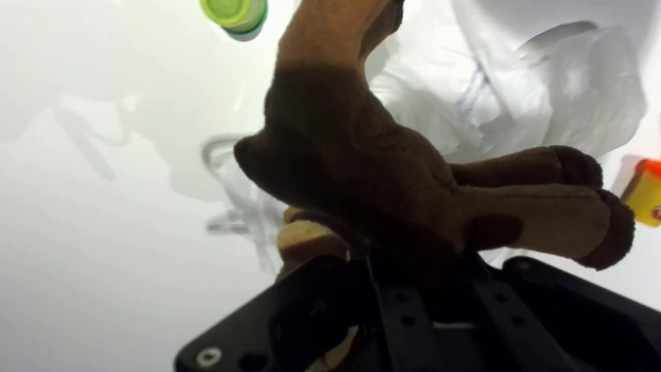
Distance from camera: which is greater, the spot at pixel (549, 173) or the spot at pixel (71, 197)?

The spot at pixel (71, 197).

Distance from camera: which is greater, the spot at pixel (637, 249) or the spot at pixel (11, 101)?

The spot at pixel (637, 249).

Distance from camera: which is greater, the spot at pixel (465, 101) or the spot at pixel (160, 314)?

The spot at pixel (160, 314).

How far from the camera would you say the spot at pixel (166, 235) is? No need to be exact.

42 centimetres.

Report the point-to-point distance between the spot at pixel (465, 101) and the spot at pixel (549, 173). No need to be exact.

22 centimetres.

